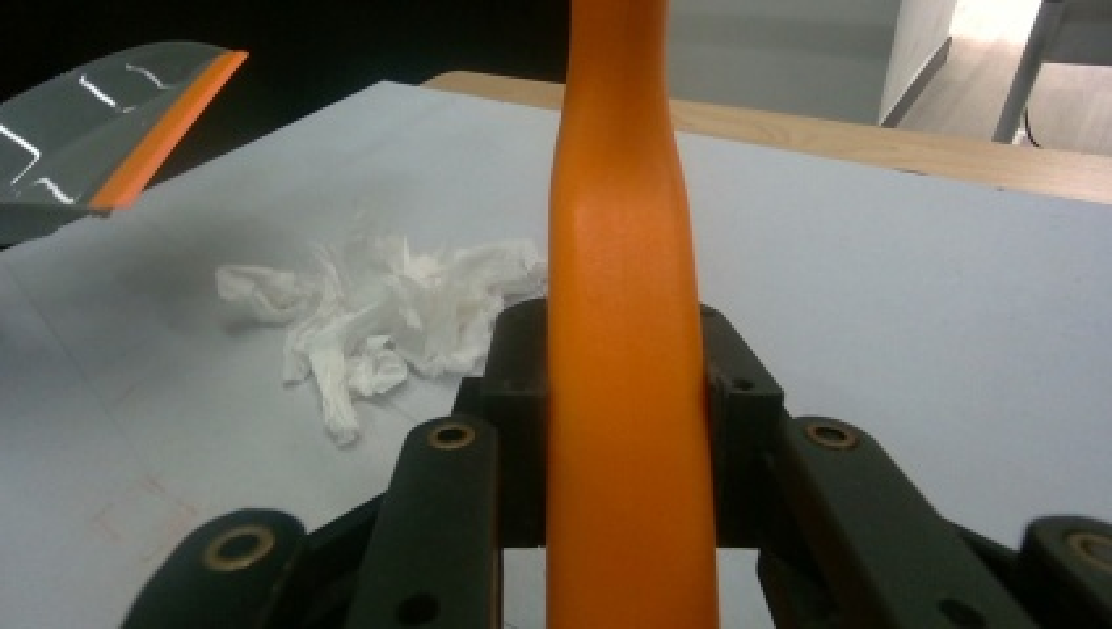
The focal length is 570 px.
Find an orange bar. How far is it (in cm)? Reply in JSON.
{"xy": [630, 494], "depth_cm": 7.4}
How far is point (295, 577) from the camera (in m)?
0.055
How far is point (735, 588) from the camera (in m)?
0.182
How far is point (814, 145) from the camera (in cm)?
42.7
